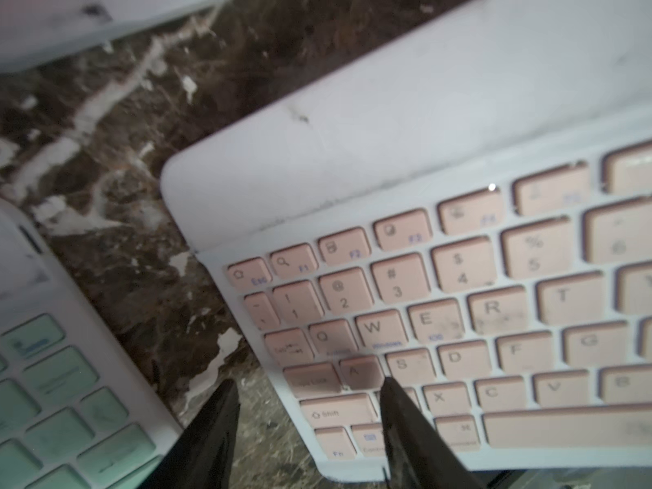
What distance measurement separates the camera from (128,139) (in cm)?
7.8

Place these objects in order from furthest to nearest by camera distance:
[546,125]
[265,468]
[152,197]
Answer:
1. [265,468]
2. [152,197]
3. [546,125]

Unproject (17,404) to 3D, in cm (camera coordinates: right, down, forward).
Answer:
(-9.4, 4.5, 7.8)

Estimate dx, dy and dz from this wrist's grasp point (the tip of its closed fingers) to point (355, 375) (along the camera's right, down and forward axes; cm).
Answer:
(1.7, -0.4, 0.4)

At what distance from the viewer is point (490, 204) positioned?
75mm

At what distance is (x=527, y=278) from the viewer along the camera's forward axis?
0.273 ft

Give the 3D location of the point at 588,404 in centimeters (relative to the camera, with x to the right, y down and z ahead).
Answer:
(8.6, 4.9, 9.8)

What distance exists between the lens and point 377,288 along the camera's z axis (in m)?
0.09

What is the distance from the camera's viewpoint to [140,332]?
3.60 inches

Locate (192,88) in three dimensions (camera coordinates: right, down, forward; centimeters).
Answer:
(-4.1, -4.5, 8.2)

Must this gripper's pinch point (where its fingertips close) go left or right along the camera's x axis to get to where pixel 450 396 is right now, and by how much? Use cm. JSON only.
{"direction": "right", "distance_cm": 5.0}

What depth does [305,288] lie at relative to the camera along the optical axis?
0.290 ft

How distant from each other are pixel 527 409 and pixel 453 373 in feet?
0.10

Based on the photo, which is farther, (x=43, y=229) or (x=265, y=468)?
(x=265, y=468)

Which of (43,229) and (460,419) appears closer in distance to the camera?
(43,229)

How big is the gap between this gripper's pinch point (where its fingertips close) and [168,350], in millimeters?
52

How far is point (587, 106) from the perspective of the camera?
61 mm

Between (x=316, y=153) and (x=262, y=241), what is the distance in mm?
28

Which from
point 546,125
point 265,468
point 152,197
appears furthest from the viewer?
point 265,468

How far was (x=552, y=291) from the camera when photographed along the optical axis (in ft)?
0.27

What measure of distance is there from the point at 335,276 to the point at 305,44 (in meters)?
0.07

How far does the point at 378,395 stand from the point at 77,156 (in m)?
0.12

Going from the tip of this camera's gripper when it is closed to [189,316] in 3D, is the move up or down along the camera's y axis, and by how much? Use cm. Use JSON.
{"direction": "up", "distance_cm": 2.4}

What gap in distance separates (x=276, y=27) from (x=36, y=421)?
14.0cm

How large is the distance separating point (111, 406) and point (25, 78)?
96 mm

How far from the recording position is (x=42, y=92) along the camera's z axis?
0.07 metres
